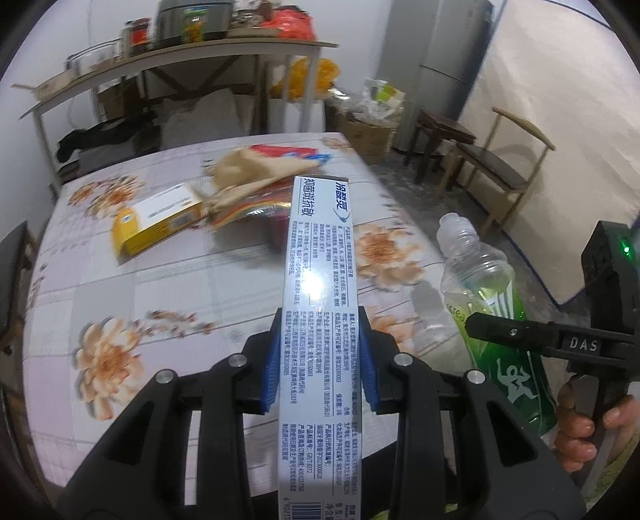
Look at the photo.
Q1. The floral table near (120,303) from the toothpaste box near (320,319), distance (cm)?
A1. 24.8 cm

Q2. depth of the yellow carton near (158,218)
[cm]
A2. 25.8 cm

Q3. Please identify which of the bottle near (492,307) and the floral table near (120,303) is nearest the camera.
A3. The bottle

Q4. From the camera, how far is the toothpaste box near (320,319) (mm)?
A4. 104 mm

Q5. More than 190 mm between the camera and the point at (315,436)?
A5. No

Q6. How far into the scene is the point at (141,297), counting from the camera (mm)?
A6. 217 mm

